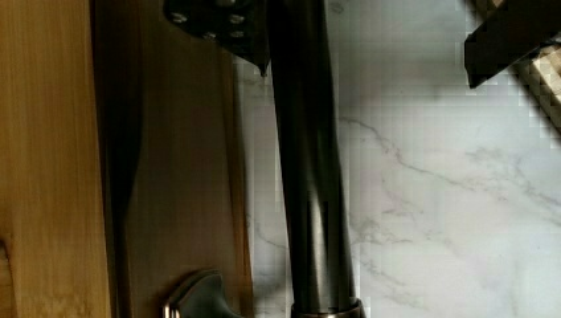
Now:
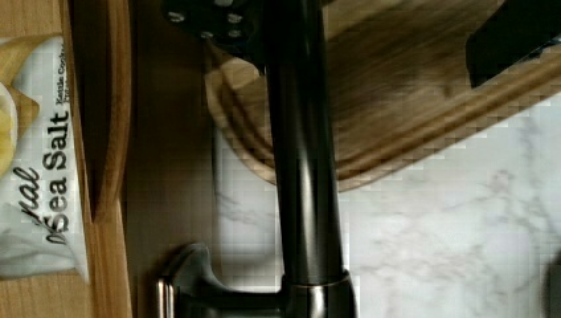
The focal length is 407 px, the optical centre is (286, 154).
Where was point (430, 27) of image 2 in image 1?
out of view
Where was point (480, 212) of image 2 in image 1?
out of view
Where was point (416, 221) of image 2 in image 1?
out of view
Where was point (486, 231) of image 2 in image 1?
out of view
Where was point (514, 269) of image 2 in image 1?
out of view
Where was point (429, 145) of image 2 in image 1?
out of view
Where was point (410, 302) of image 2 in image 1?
out of view
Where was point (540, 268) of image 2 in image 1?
out of view
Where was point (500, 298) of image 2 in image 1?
out of view
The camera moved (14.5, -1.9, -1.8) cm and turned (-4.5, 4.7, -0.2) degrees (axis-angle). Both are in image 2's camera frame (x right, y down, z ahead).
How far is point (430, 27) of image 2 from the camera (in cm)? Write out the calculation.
Match in image 1: out of view, so can't triangulate
Depth by eye ≈ 19.8 cm
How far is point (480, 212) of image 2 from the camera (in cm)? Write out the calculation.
Match in image 1: out of view, so can't triangulate
Depth by eye ≈ 21.3 cm
